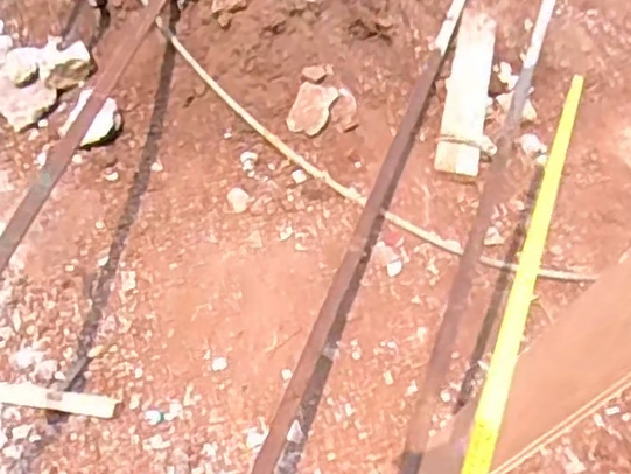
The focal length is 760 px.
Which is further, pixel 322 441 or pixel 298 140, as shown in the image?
pixel 298 140

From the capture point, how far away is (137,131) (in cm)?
208.7

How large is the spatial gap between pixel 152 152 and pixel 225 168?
0.22m

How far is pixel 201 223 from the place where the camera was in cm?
193.0

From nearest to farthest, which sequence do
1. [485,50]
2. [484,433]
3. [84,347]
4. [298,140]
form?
1. [484,433]
2. [84,347]
3. [298,140]
4. [485,50]

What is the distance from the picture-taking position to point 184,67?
210.6cm

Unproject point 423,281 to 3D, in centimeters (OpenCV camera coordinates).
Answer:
(25.6, 10.6, 181.9)

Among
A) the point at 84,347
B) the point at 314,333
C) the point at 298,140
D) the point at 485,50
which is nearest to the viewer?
the point at 314,333

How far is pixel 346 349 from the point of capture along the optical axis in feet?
5.59

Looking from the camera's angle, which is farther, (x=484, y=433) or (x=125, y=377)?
(x=125, y=377)

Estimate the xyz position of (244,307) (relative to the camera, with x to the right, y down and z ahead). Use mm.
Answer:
(-164, 163, 1759)

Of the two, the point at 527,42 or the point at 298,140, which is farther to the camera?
the point at 527,42

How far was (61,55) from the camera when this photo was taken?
2.21 meters

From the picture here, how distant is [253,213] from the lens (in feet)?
6.35

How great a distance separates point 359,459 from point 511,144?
1.00 meters

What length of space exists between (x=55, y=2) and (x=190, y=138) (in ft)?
2.46

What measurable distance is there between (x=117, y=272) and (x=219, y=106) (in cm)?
54.7

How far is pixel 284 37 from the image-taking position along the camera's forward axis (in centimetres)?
210.4

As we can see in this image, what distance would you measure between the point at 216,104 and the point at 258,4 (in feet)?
0.96

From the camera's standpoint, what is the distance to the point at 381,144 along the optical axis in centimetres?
213.5

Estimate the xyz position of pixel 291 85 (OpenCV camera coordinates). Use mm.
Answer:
(-67, -412, 2084)

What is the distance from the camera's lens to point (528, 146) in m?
2.19

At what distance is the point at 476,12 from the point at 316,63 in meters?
0.61
